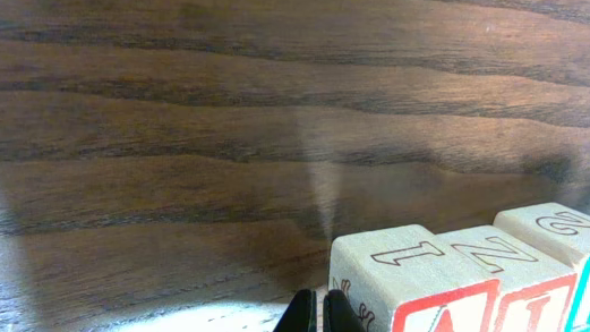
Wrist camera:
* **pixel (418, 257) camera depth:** 88 mm.
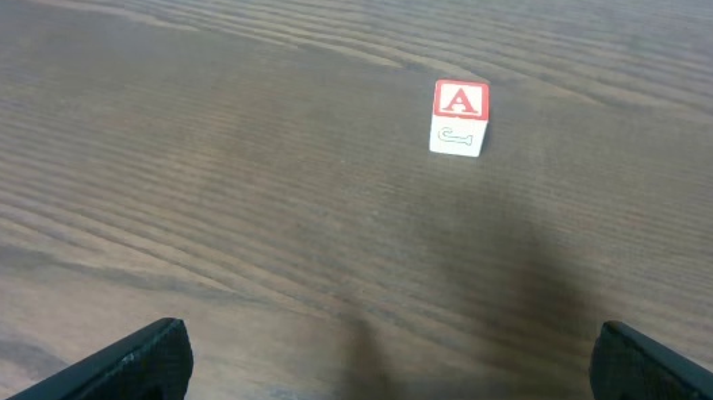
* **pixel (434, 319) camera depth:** 203 mm.
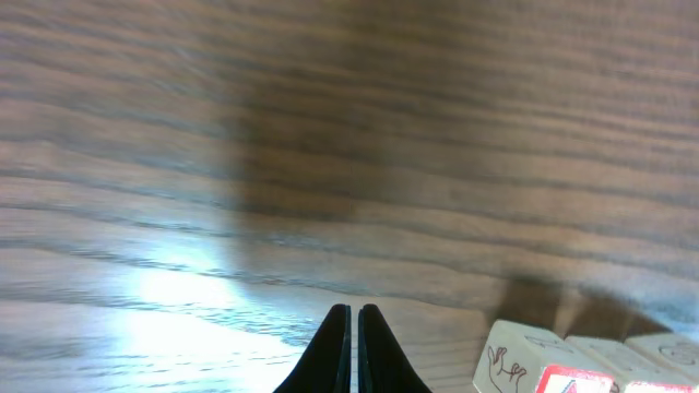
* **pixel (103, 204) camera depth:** 109 mm.
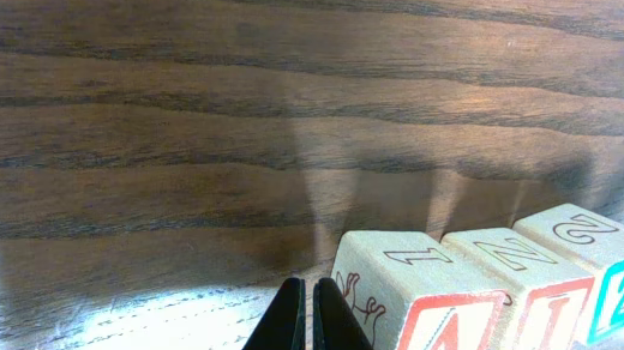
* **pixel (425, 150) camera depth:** 109 mm.
